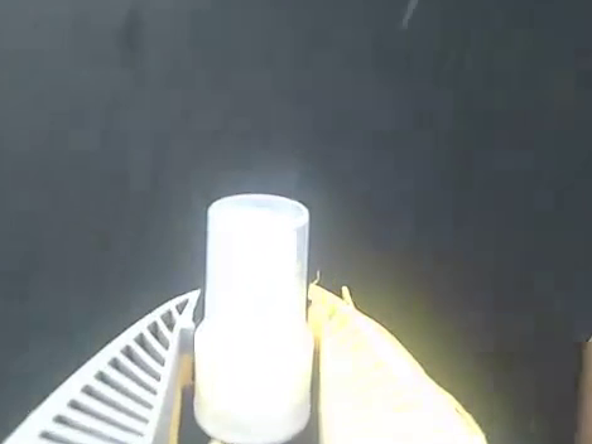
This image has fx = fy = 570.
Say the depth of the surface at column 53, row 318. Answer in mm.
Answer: around 318 mm
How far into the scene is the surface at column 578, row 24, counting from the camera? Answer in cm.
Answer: around 37.6 cm
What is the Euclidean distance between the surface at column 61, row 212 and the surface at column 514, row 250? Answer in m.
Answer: around 0.264 m
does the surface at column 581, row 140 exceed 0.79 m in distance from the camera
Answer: no
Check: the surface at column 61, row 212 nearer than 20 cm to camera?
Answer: no
